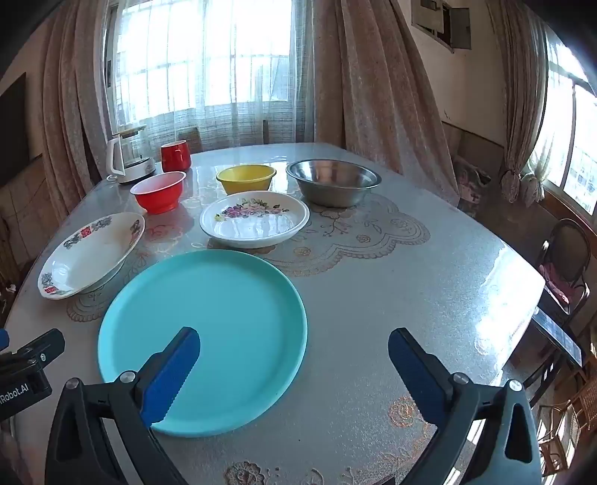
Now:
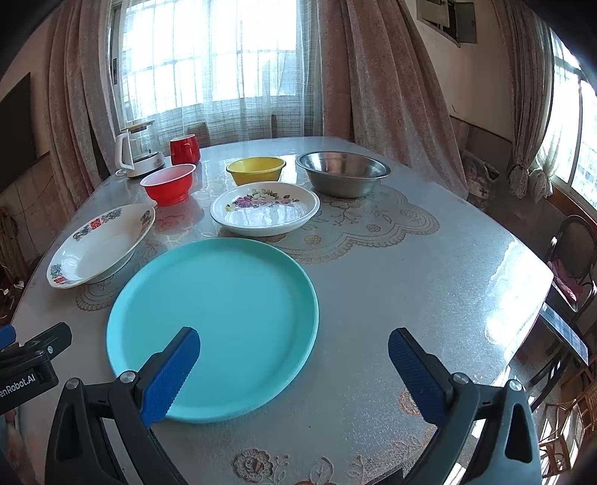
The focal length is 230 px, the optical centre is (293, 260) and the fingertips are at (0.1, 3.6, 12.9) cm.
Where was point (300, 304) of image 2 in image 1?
[289, 317]
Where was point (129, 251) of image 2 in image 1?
[119, 261]
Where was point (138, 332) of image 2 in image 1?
[129, 344]
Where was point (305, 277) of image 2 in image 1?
[293, 290]
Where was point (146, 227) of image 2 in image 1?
[136, 237]
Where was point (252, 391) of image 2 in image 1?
[242, 404]
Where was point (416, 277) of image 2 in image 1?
[406, 289]
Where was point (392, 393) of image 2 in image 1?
[381, 406]
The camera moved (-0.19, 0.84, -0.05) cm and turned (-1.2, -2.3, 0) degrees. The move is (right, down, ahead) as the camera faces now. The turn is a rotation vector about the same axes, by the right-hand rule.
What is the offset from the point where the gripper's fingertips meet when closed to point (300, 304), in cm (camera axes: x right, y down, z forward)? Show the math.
In image 1: (289, 317)
Lens distortion: small
With the camera's turn undone = (289, 317) rotated by (1.2, 2.3, 0) degrees = (298, 312)
Shift in y = 312 - 304 = 8 px, too small to triangulate
Depth ≈ 19.9 cm
Right of the camera = (x - centre x) * depth / focal length = (300 - 293) * 19.9 / 230 = 0.6 cm
Down from the camera = (y - centre y) * depth / focal length = (304 - 260) * 19.9 / 230 = 3.8 cm
Offset = (right, down, depth) - fingertips = (0.6, 3.8, 19.9) - (0.1, 3.6, 12.9) = (0.5, 0.2, 7.0) cm
Between the fingers? no
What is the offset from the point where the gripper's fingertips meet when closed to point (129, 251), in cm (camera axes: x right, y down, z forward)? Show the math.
In image 1: (119, 261)
Lens distortion: too large to triangulate
Depth ≈ 21.2 cm
Right of the camera ≈ -18.6 cm
Down from the camera ≈ -1.0 cm
Offset = (right, down, depth) - fingertips = (-18.6, -1.0, 21.2) - (0.1, 3.6, 12.9) = (-18.7, -4.6, 8.3) cm
Between the fingers? no
